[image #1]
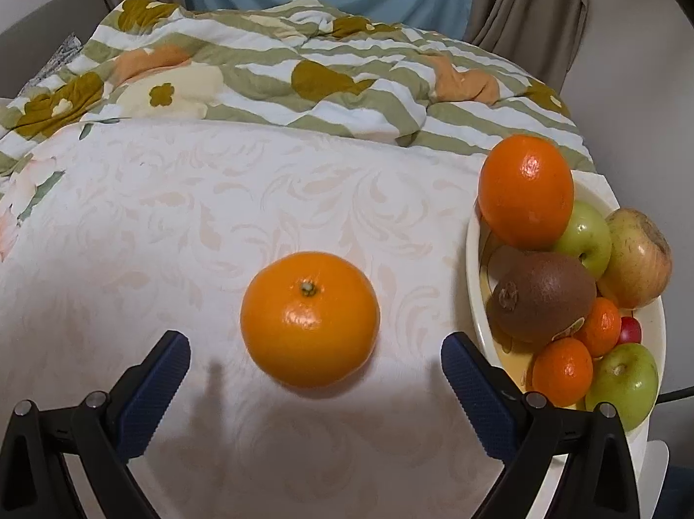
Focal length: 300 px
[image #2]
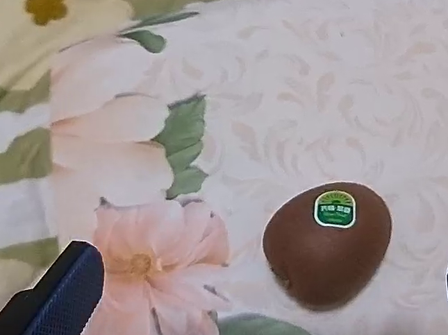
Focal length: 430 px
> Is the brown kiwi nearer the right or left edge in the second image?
right
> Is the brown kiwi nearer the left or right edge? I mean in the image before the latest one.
right
